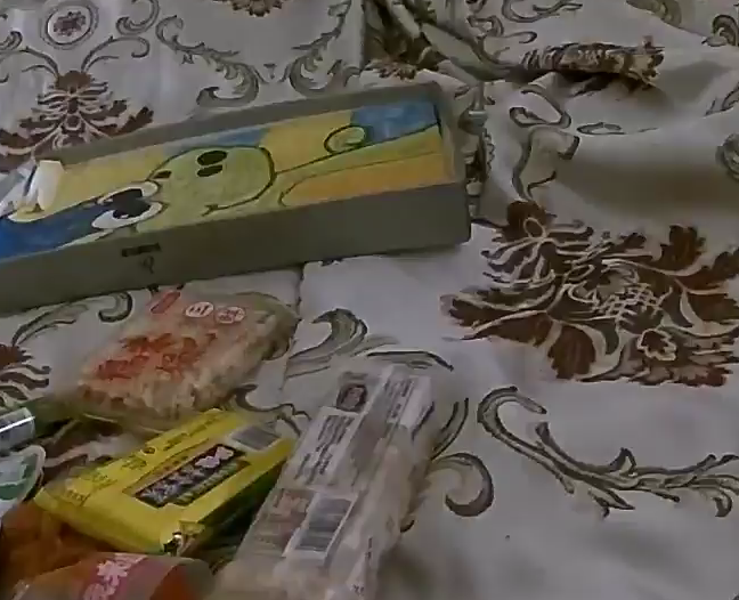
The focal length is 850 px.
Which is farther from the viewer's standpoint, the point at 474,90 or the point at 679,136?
the point at 474,90

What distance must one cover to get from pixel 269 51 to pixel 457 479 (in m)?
0.645

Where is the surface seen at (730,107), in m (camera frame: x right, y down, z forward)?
(0.198, -0.112, 0.433)

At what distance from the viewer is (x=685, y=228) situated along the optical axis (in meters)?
0.458

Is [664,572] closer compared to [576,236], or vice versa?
[664,572]

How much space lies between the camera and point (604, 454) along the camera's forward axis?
30.6cm

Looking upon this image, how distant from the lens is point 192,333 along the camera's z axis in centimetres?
41.8

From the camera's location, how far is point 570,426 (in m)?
0.320

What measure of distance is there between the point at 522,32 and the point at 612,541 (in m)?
0.558

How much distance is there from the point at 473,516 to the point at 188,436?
11.5 centimetres

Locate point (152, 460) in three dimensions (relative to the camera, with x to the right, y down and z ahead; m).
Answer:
(-0.079, 0.058, 0.301)

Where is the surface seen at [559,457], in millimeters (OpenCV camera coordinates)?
(70, 56, 305)

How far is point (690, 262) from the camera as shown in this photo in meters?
0.435

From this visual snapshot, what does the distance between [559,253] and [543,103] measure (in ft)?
0.491

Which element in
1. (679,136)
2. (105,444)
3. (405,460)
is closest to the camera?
(405,460)

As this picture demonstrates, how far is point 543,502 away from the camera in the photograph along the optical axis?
291 mm

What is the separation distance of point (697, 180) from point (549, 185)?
0.102 m

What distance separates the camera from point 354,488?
26.8 centimetres

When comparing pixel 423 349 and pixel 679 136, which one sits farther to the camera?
pixel 679 136

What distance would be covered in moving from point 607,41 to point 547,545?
19.51 inches

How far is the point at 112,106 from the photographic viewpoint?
795 mm

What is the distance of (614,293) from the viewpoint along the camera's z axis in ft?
1.348

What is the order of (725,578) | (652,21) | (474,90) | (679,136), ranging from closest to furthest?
(725,578)
(679,136)
(652,21)
(474,90)
